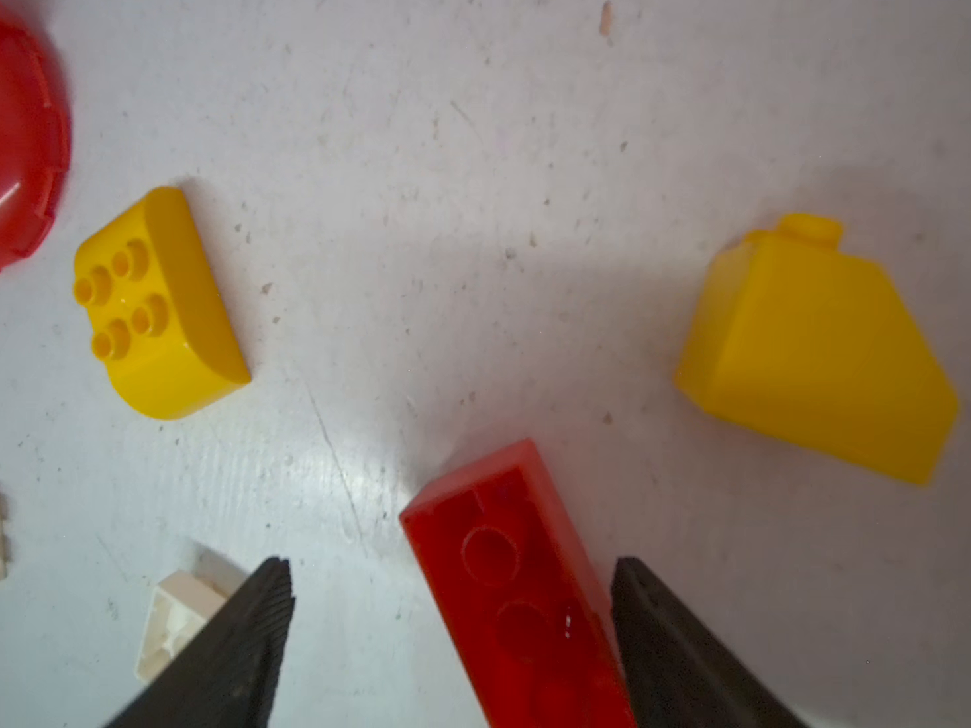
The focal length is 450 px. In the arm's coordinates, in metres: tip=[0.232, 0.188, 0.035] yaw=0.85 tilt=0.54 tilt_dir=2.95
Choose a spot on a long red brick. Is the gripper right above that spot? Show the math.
Long red brick: at (516, 587)
Spot straight below the gripper: (458, 570)
Offset right in the image ≈ 0.013 m
Offset up in the image ≈ -0.001 m
Image right, in the arm's axes = (cos(yaw), sin(yaw)) = (cos(0.85), sin(0.85)) = (0.660, 0.751)
Image up, in the arm's axes = (-sin(yaw), cos(yaw)) = (-0.751, 0.660)
Move = offset right × image right + offset up × image up = 0.013 × (0.660, 0.751) + (-0.001) × (-0.751, 0.660) = (0.009, 0.009) m
Target = tip + move = (0.232, 0.188) + (0.009, 0.009) = (0.241, 0.197) m
Distance to move = √(0.009² + 0.009²) = 0.013 m
Lined up (within 0.02 m)? 0.013 < 0.02, so yes
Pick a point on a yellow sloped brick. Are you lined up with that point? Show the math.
Yellow sloped brick: at (811, 352)
Spot straight below the gripper: (458, 570)
Offset right in the image ≈ 0.063 m
Offset up in the image ≈ 0.048 m
Image right, in the arm's axes = (cos(yaw), sin(yaw)) = (cos(0.85), sin(0.85)) = (0.660, 0.751)
Image up, in the arm's axes = (-sin(yaw), cos(yaw)) = (-0.751, 0.660)
Move = offset right × image right + offset up × image up = 0.063 × (0.660, 0.751) + 0.048 × (-0.751, 0.660) = (0.006, 0.079) m
Target = tip + move = (0.232, 0.188) + (0.006, 0.079) = (0.238, 0.267) m
Distance to move = √(0.006² + 0.079²) = 0.079 m
Lined up (within 0.02 m)? 0.079 ≥ 0.02, so no
